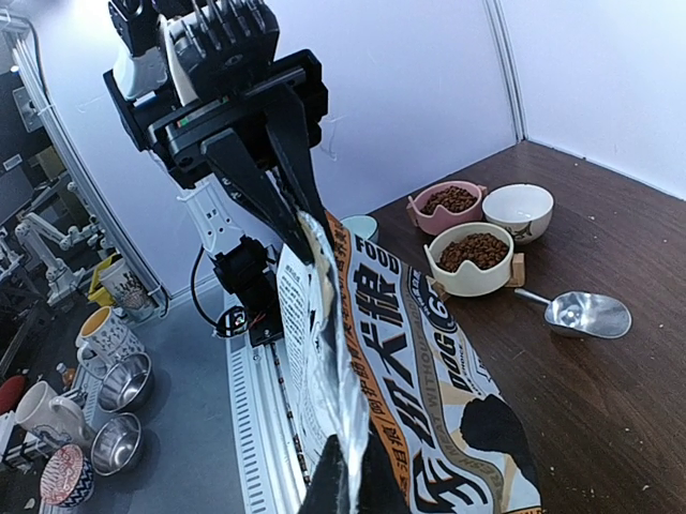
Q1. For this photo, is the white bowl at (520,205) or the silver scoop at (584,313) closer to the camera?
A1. The silver scoop is closest.

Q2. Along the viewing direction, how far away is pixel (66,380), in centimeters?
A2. 82.5 centimeters.

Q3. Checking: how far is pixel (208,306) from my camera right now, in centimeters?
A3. 71.5 centimeters from the camera.

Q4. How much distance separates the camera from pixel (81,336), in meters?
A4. Somewhere near 0.554 meters.

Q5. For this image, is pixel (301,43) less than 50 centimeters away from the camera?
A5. No.

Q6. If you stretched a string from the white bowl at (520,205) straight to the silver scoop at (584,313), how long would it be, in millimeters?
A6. 252 millimeters or so.

